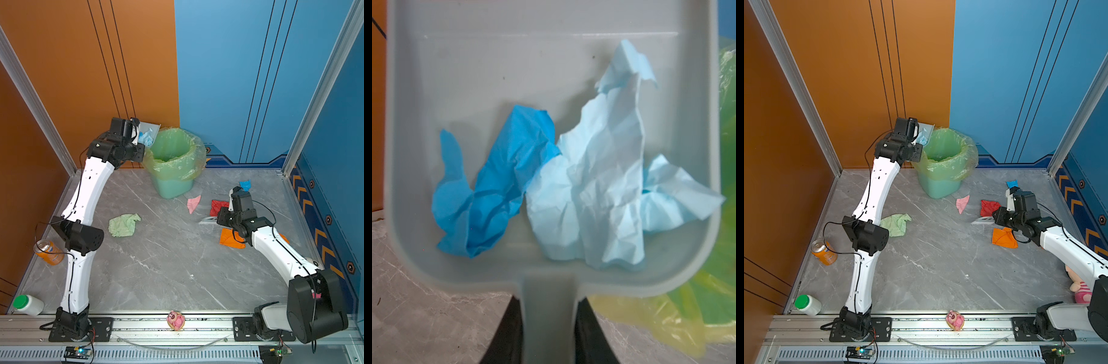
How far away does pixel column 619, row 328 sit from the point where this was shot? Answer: About 0.338 m
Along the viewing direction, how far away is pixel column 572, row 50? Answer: About 0.094 m
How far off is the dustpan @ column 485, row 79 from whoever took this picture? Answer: About 0.095 m
